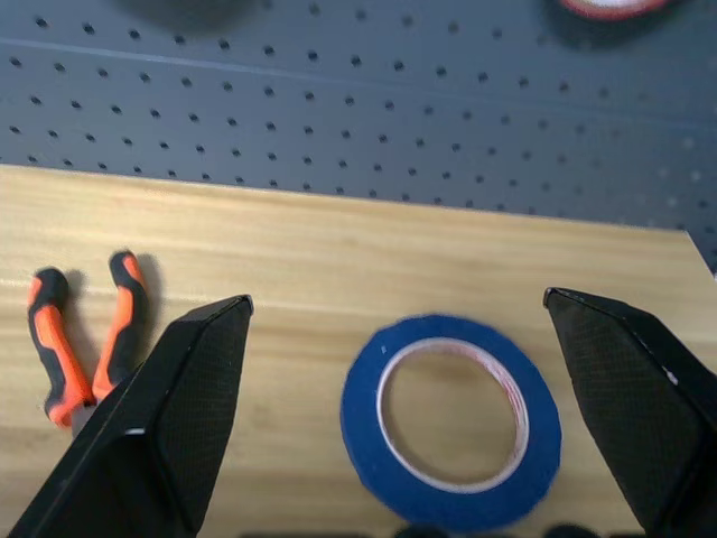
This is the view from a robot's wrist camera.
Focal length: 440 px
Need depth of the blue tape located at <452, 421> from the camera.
22.4 centimetres.
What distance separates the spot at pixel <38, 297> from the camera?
23.5 centimetres.
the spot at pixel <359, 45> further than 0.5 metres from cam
No.
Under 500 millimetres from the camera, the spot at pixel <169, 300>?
Yes.
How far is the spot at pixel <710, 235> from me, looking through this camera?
35.5 centimetres.
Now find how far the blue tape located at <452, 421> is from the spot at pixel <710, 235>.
29.3 centimetres.
